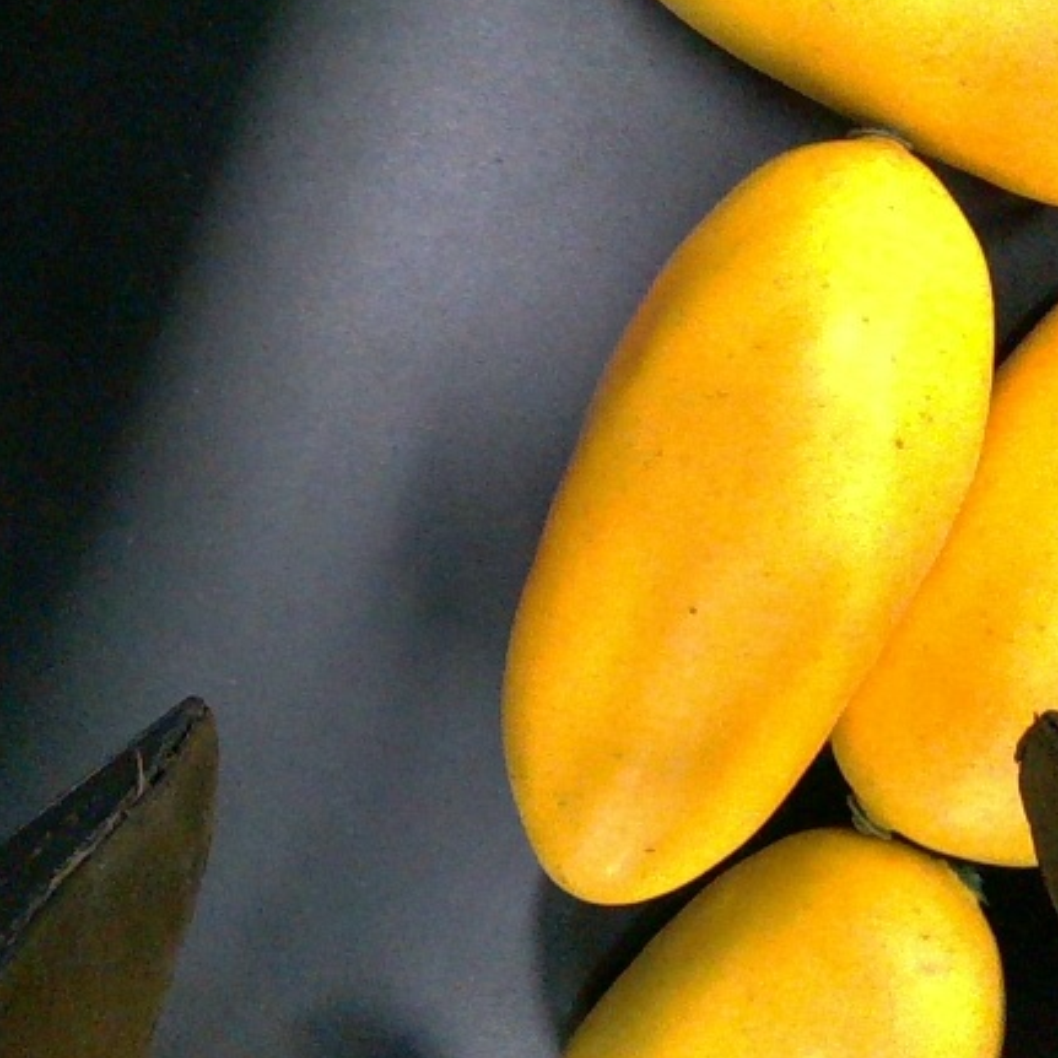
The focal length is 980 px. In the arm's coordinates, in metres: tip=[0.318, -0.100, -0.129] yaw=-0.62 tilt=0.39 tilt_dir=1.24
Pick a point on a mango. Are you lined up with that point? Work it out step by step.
Mango: pixel (757, 514)
Going straight down, the gripper lands at: (623, 660)
Error right in the image ≈ 0.016 m
Error up in the image ≈ 0.020 m
Image right, in the arm's axes = (cos(yaw), sin(yaw)) = (cos(-0.62), sin(-0.62)) = (0.814, -0.581)
Image up, in the arm's axes = (-sin(yaw), cos(yaw)) = (0.581, 0.814)
Move = error right × image right + error up × image up = 0.016 × (0.814, -0.581) + 0.020 × (0.581, 0.814) = (0.025, 0.007) m
Target = tip + move = (0.318, -0.100) + (0.025, 0.007) = (0.343, -0.093) m
Length of the move = √(0.025² + 0.007²) = 0.026 m
Lined up (within 0.02 m)? 0.026 ≥ 0.02, so no
